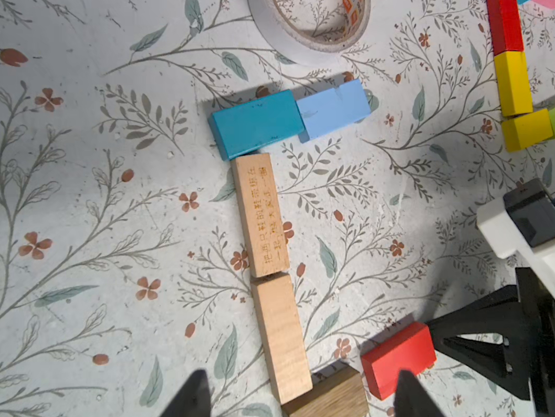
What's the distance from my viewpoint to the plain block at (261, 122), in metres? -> The plain block at (261, 122) has a depth from the camera of 0.235 metres.
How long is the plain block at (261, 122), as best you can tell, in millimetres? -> The estimated length of the plain block at (261, 122) is 61 millimetres.
